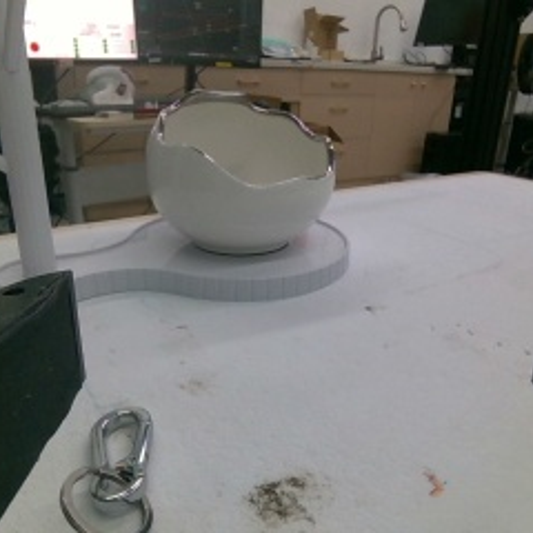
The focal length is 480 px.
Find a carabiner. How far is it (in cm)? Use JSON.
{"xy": [114, 503], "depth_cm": 15.6}
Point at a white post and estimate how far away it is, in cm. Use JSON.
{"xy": [36, 216], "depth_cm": 28.6}
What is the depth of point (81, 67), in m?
1.93
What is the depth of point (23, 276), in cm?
29.8
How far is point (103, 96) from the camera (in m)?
1.77
